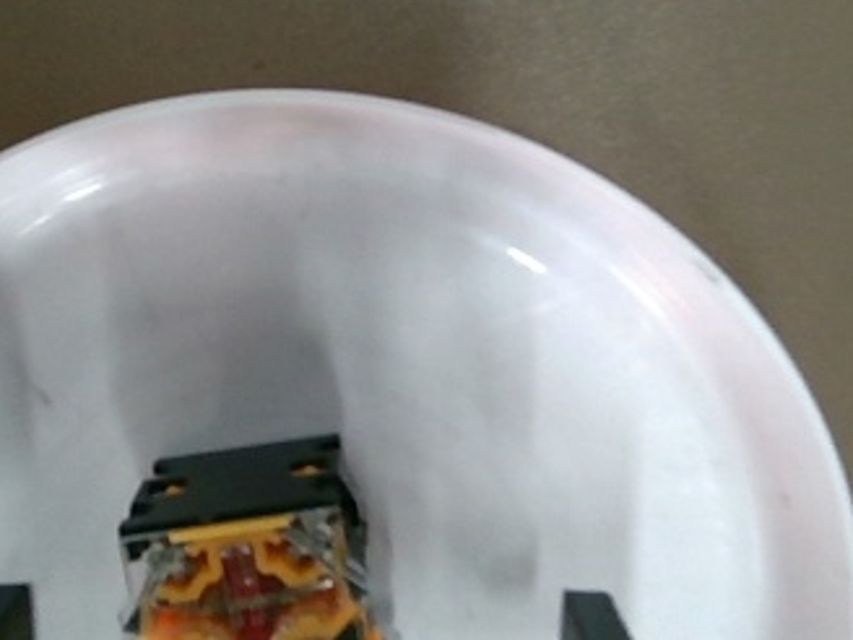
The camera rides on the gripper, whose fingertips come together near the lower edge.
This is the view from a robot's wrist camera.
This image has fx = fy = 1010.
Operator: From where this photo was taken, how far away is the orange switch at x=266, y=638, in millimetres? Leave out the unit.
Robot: 145
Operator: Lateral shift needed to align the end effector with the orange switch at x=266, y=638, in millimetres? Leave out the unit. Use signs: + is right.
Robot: -5
